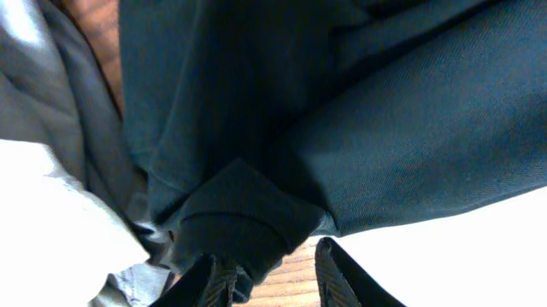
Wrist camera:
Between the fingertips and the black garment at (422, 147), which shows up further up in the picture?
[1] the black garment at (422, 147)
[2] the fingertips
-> [1] the black garment at (422, 147)
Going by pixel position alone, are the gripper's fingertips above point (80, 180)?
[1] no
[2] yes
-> [1] no
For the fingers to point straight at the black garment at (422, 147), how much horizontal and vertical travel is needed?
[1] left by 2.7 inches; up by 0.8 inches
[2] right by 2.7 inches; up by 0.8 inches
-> [2] right by 2.7 inches; up by 0.8 inches
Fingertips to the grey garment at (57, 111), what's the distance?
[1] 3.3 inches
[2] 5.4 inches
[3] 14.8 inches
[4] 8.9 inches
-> [2] 5.4 inches
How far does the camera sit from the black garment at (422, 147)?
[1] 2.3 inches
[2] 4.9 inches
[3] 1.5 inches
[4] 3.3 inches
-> [2] 4.9 inches
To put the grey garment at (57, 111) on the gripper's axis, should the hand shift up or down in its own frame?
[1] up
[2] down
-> [1] up
